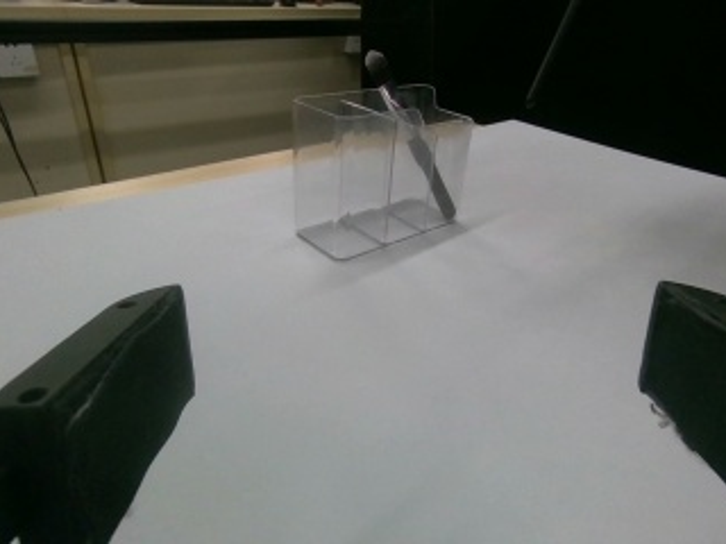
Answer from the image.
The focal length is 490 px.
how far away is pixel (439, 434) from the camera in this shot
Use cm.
The depth is 22.0 centimeters.
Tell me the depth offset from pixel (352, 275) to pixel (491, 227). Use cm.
Around 7.5 centimeters deeper.
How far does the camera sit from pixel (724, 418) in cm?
Pixel (724, 418) sits about 6.8 centimeters away.
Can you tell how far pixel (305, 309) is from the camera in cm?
Roughly 29.6 centimeters from the viewpoint.
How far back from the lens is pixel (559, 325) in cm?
It's about 29.5 centimeters away.
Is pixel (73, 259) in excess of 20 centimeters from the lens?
Yes.
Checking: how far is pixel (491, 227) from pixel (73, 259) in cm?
They're about 31.1 centimeters apart.
